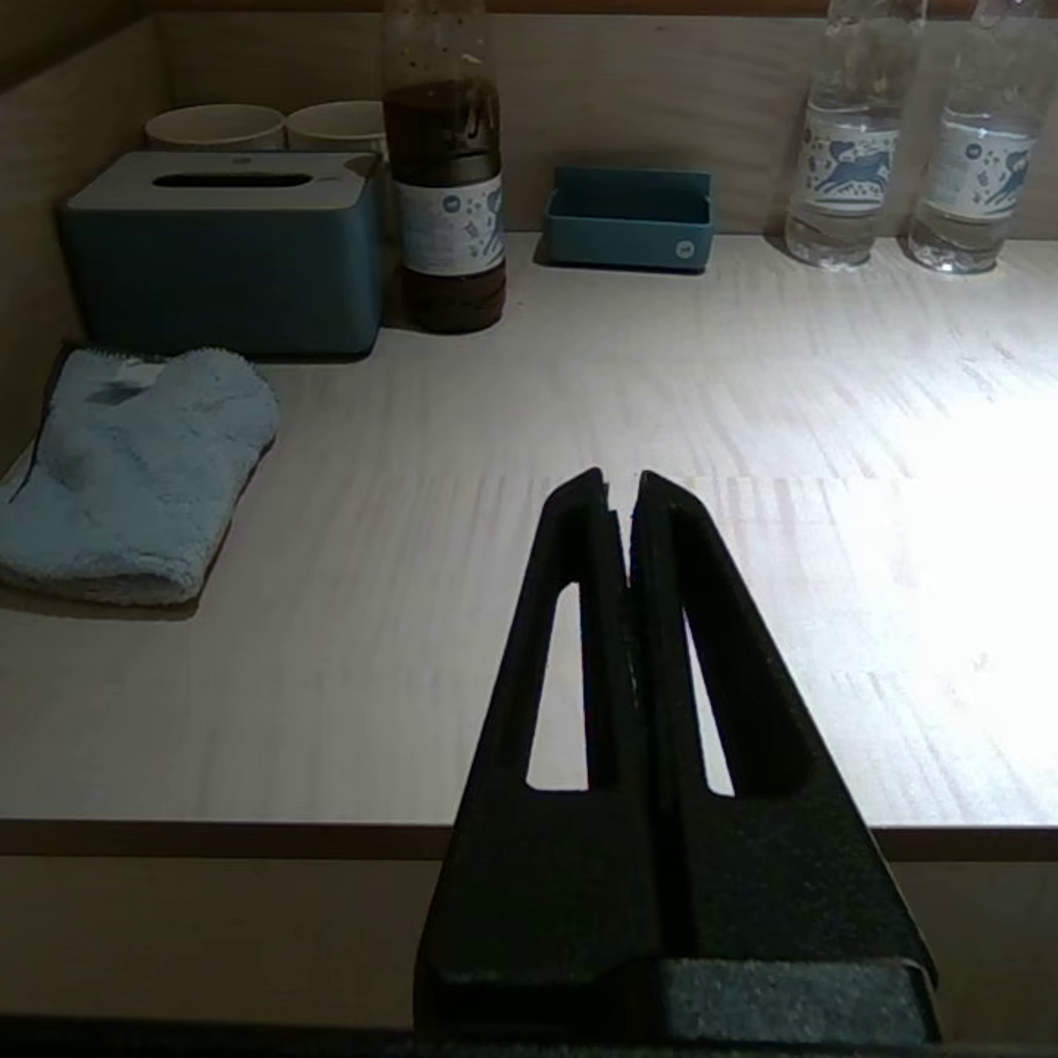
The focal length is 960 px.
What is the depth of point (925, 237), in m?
0.664
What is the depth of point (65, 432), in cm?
43.5
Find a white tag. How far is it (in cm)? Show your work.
Location: (450, 215)
Opposite edges: (402, 230), (502, 225)
Size in pixels = sqrt((502 - 402)^2 + (230 - 225)^2) = 100 px
True size ≈ 5.7 cm
Depth = focal length * true size / size in pixels = 960 * 5.7 / 100 = 54.7 cm
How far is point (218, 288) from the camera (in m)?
0.518
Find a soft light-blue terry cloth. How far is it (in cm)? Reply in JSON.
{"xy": [103, 534], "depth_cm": 39.1}
